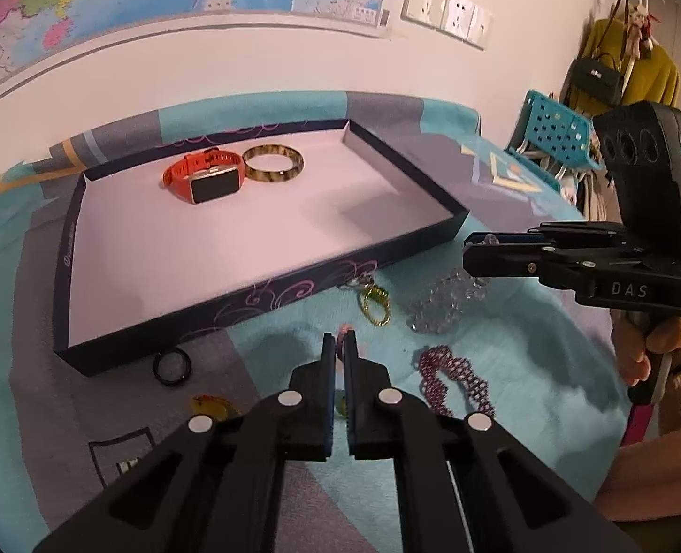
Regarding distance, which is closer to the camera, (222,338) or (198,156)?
(222,338)

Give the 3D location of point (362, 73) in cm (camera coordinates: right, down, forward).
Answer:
(3.3, -30.2, 35.2)

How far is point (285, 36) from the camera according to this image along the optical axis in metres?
0.26

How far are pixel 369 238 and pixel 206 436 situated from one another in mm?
183

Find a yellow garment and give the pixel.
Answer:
(649, 72)

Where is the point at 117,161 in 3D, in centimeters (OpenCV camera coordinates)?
(-20.3, -10.4, 18.9)

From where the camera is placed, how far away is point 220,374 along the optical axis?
13.5cm

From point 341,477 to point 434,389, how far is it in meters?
0.07

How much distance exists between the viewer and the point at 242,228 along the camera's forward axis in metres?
0.20

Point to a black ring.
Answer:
[172,366]

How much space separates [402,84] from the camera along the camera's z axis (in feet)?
1.32

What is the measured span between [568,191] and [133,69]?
41.63 inches

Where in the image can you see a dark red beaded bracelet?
(452, 377)

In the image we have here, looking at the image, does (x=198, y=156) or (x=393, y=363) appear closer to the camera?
(x=393, y=363)

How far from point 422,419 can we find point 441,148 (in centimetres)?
40.7

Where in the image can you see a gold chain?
(374, 304)

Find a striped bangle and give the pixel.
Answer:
(273,163)

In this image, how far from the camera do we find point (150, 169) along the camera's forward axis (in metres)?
0.21

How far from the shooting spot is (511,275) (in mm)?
137

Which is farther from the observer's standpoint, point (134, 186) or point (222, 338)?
point (134, 186)

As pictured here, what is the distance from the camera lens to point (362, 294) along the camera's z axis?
0.19 m

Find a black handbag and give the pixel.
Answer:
[597, 81]

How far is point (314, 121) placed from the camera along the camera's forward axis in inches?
11.15
